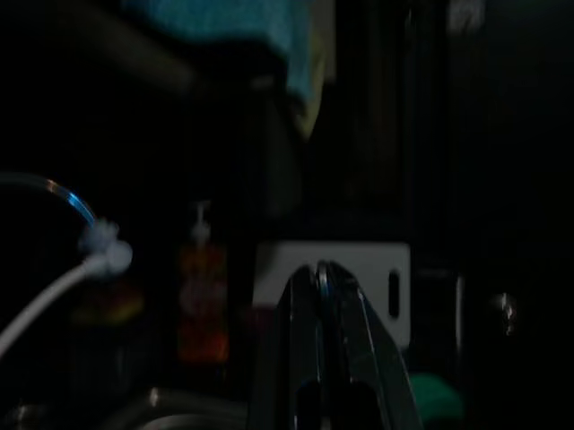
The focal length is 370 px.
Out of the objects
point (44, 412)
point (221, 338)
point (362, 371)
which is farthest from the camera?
point (221, 338)

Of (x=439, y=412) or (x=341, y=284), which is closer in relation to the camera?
(x=341, y=284)

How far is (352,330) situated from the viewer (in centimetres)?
7.6

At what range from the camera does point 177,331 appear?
622 mm

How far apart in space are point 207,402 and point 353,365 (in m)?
0.549

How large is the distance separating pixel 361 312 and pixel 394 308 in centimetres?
66.0

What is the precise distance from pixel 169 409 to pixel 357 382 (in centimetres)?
55.4

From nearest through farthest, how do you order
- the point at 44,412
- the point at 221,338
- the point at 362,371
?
1. the point at 362,371
2. the point at 44,412
3. the point at 221,338

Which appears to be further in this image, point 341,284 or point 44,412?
point 44,412

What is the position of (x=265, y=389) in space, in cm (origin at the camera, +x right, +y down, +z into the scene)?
(-0.5, 3.3, 6.8)

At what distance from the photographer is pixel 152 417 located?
49.9cm

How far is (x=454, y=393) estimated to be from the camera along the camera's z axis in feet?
1.627

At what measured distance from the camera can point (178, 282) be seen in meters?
0.643

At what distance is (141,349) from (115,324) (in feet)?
0.185

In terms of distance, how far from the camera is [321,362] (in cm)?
7.2

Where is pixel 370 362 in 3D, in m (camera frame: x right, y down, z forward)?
(0.015, 0.028, 0.069)

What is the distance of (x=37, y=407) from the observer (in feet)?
1.514

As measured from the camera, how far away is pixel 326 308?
0.084 metres

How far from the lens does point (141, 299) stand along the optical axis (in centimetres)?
56.6

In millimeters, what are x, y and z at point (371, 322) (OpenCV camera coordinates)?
(18, 23, 79)

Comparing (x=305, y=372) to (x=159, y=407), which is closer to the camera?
(x=305, y=372)

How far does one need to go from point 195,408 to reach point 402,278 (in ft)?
1.403

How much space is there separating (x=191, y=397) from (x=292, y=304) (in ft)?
1.799
